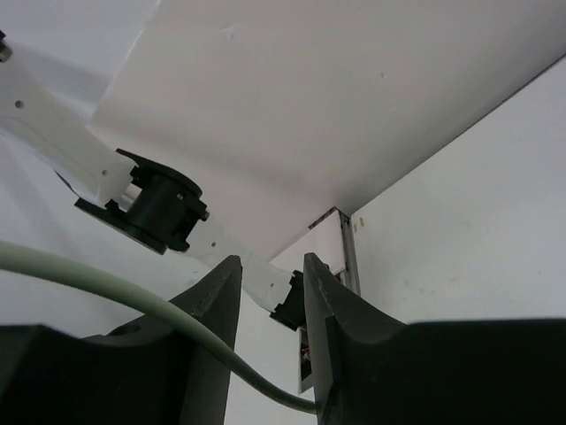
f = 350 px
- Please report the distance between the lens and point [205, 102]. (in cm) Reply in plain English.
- Relative to the camera, point [205, 102] sits at a depth of 69.8cm.
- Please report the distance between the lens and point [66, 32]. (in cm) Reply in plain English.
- Relative to the camera, point [66, 32] sits at a depth of 63.3cm.
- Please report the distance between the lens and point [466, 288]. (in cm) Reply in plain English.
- Relative to the camera, point [466, 288] sits at a depth of 45.9cm.
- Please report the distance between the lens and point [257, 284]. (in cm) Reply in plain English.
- Relative to the camera, point [257, 284] sits at a depth of 51.5cm.
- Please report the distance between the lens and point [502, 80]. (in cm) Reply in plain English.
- Relative to the camera, point [502, 80] sits at a depth of 66.3cm.
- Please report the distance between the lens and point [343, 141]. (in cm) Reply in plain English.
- Relative to the camera, point [343, 141] sits at a depth of 74.8cm.
